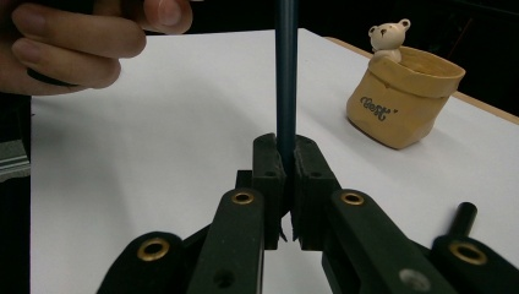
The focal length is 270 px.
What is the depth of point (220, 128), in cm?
25.4
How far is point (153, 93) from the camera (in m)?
0.29
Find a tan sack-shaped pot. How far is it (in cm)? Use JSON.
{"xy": [404, 90], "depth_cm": 22.7}
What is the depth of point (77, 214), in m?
0.16
